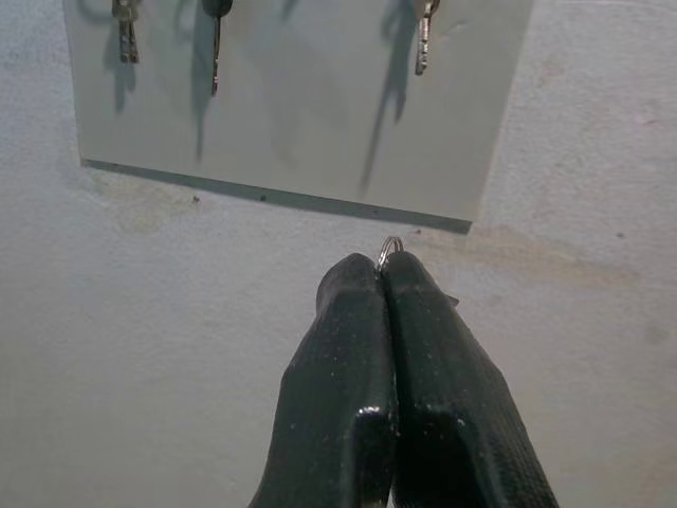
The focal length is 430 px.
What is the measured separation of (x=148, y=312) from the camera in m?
0.385

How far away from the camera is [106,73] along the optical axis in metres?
0.303

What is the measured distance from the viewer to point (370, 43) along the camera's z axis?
0.878 ft

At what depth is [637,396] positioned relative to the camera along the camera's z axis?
0.347m

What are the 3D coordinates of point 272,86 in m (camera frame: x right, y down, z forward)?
(-0.045, -0.110, 0.287)

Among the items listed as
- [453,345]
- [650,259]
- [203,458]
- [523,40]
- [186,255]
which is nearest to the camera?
[453,345]

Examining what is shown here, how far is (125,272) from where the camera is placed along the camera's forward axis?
37.2 centimetres

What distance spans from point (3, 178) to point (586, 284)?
1.537 feet

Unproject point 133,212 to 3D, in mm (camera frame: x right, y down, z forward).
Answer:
(-166, -32, 347)

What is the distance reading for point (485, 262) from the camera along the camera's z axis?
32.1cm

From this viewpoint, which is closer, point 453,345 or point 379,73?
point 453,345

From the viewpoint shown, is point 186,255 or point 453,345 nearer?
point 453,345

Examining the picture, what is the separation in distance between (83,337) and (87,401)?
82 millimetres

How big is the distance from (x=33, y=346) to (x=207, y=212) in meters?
0.251

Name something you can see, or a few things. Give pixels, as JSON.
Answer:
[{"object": "small metal key ring", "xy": [389, 247]}]

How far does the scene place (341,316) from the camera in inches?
2.79

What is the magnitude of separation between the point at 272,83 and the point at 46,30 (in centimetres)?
16.6

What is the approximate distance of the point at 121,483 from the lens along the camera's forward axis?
1.594 feet
